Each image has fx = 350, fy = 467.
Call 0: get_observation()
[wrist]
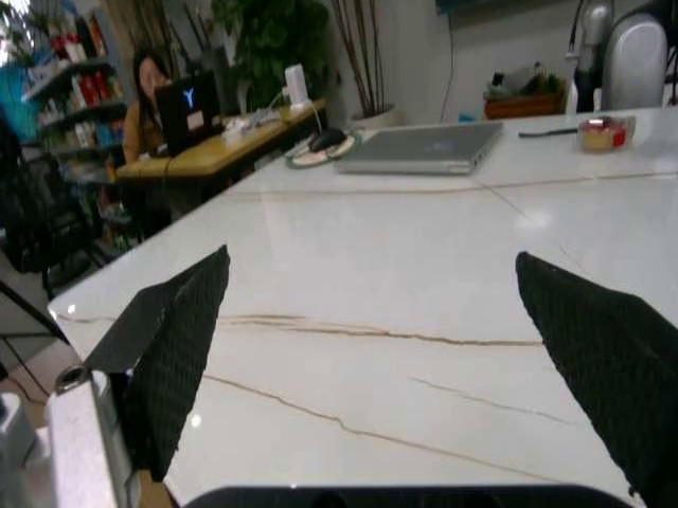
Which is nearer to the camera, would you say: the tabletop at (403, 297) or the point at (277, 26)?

tabletop at (403, 297)

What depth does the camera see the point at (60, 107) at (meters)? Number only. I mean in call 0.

2.8

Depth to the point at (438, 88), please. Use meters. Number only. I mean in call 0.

2.4

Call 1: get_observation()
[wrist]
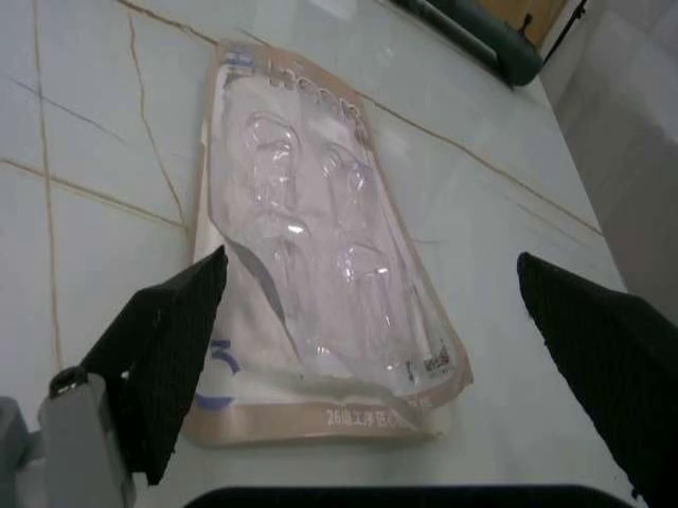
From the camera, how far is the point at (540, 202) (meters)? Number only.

0.3

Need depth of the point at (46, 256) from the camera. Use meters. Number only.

0.1

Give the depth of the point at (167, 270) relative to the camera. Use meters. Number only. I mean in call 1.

0.1

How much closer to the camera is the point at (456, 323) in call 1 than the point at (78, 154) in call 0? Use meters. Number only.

2.7

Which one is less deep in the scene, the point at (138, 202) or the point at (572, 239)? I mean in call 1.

point at (138, 202)

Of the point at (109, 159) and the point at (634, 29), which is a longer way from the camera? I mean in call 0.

point at (109, 159)

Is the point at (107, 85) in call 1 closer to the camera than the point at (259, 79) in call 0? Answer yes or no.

yes

